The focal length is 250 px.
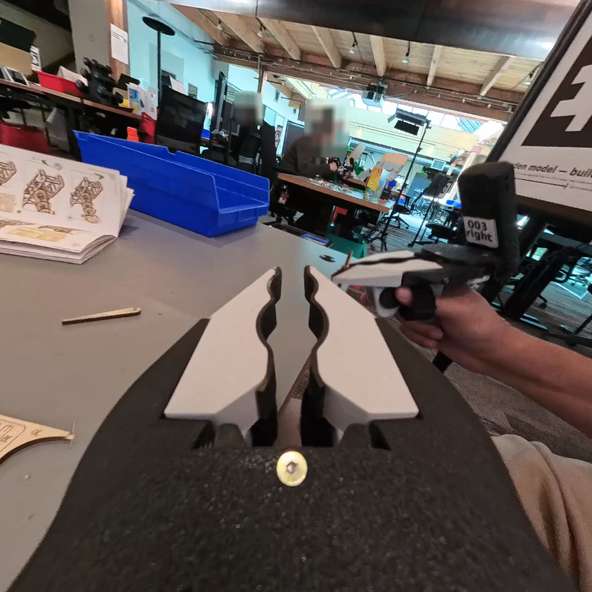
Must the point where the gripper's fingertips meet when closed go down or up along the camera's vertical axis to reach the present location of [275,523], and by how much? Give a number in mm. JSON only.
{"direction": "down", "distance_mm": 54}

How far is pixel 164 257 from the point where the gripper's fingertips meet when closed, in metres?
0.253

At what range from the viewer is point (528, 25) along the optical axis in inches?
104.09

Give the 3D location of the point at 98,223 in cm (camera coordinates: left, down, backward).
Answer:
(26.7, -9.9, -33.6)

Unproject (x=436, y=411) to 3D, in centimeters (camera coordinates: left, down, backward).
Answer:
(-3.6, 3.0, -6.4)

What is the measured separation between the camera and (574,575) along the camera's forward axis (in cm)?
15.2

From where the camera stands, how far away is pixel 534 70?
4.390m

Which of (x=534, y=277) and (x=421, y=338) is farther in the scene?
(x=534, y=277)

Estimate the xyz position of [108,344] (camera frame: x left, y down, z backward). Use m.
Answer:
(0.142, 0.037, -0.188)

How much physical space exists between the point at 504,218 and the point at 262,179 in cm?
46.6

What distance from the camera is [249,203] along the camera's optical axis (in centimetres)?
58.5

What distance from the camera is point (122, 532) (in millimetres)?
42

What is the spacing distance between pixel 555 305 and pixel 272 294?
4485mm

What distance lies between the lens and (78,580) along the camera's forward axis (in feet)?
0.122

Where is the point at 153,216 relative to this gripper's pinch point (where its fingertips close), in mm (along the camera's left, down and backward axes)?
(260, -131, -302)

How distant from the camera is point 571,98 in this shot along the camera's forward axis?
0.336 meters

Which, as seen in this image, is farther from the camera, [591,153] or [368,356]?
[591,153]

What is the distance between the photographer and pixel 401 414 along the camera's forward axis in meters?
0.064

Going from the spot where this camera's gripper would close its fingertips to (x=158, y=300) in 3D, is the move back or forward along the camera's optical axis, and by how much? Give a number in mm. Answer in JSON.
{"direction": "forward", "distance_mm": 96}

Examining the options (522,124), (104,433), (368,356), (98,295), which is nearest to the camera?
(104,433)

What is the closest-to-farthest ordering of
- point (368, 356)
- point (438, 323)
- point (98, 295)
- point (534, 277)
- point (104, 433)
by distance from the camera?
point (104, 433), point (368, 356), point (98, 295), point (438, 323), point (534, 277)

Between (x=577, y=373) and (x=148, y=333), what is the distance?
395 millimetres

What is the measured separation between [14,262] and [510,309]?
316.4cm

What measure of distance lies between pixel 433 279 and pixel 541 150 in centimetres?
33.2

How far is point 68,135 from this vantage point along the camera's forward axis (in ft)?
11.260

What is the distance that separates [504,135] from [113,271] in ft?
2.035

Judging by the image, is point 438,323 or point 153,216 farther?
point 153,216
